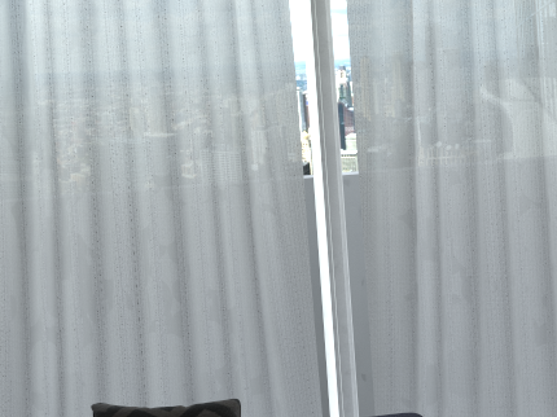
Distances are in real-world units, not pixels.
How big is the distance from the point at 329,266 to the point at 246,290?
1.10ft

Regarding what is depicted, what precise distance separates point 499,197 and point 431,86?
0.46 meters

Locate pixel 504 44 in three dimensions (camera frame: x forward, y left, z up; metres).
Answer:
(4.06, -0.81, 0.59)

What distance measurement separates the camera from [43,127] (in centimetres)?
372

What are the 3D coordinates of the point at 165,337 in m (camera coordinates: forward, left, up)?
(3.86, 0.38, -0.43)

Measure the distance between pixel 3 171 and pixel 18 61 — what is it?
1.20ft

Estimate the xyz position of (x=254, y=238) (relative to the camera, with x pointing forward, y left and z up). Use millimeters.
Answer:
(3834, 80, -101)

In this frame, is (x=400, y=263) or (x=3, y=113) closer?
(x=3, y=113)

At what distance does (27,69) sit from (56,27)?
0.17m

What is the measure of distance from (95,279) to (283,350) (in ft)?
2.28

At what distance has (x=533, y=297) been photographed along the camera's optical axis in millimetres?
4083

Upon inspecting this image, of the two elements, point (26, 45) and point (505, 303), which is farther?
point (505, 303)

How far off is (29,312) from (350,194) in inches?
47.6

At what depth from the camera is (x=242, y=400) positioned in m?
3.91

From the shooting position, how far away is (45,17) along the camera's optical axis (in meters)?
3.67

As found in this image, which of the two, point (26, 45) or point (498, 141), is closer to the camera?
point (26, 45)

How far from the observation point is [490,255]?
4.05 metres

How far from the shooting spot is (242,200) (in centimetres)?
383

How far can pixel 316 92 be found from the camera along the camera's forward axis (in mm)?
3989

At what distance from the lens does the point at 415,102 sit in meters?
3.98

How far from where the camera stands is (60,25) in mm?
3734
